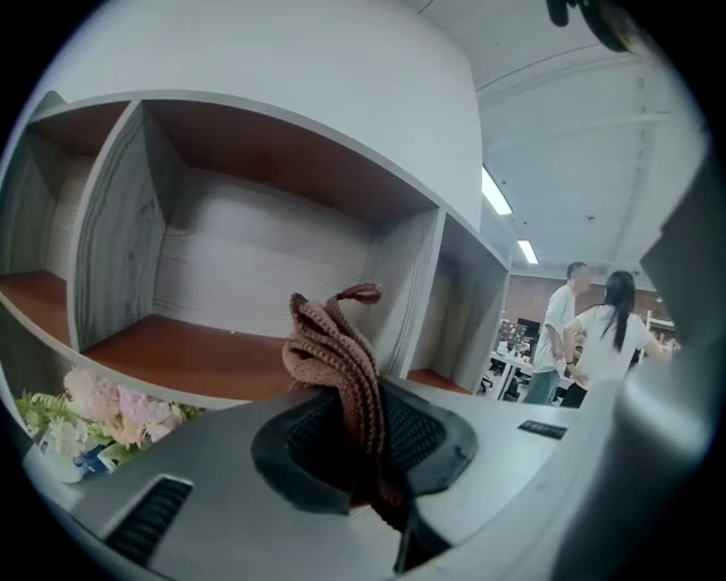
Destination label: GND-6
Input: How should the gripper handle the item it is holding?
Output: It should keep a firm hold on the soft folds and keep the loose loop from snagging on anything.
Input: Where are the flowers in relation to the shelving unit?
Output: The flowers are below the shelving unit, toward the left.
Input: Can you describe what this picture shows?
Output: A gripper holds a folded brown cloth in front of an empty grey shelving unit with reddish-brown boards, with flowers at the lower left and two people standing in an office on the right.
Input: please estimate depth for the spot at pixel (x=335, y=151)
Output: Estimated at 119mm.
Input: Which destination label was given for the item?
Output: The destination label is GND-6.
